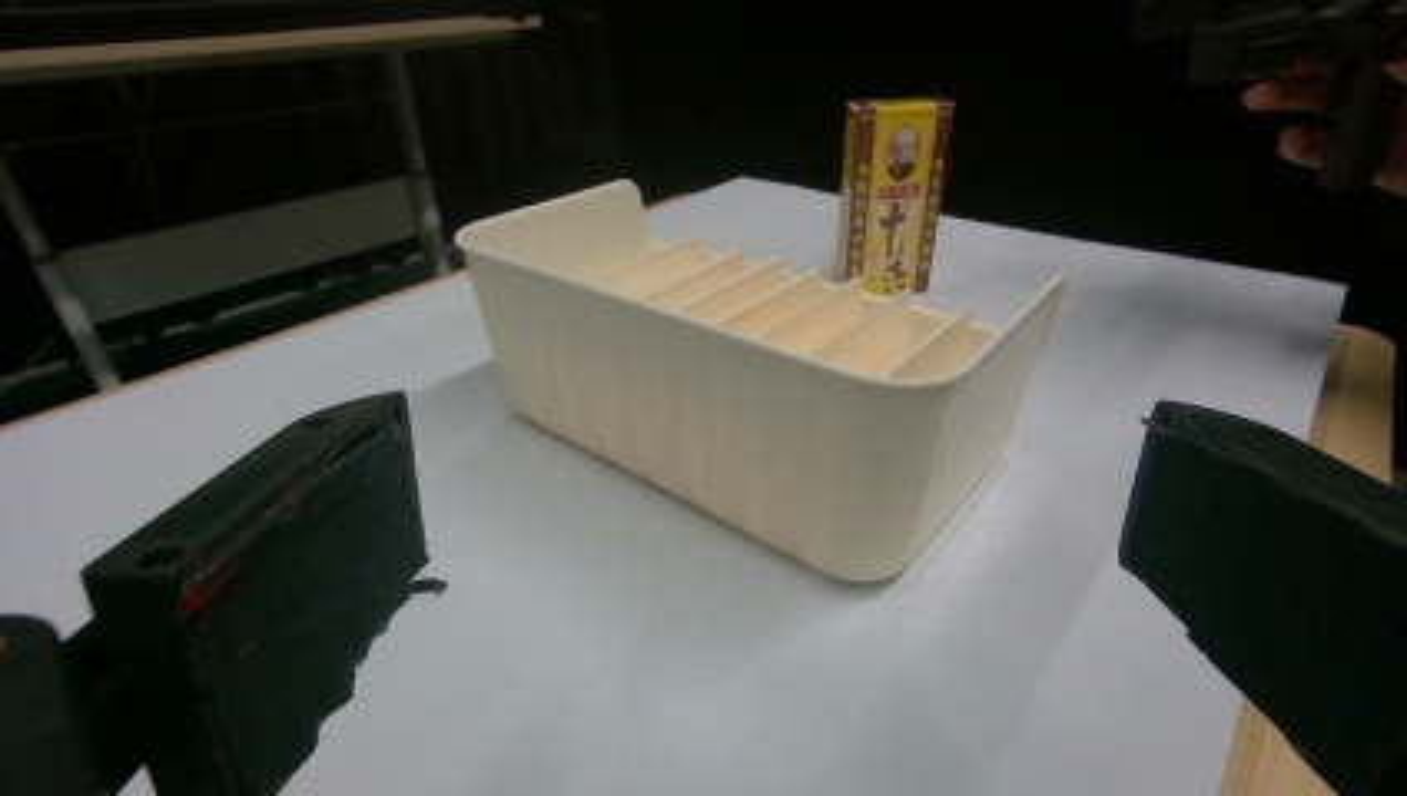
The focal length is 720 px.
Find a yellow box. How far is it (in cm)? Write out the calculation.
Location: (897, 127)
Edges: (840, 190), (940, 198)
Apparent size = sqrt((940 - 840)^2 + (198 - 190)^2) = 100 px
Physical size ≈ 6.4 cm
Distance from the camera = focal length * physical size / apparent size = 720 * 6.4 / 100 = 46.1 cm
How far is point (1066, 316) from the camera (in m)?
0.449
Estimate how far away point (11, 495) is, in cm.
31.9
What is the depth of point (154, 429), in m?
0.362
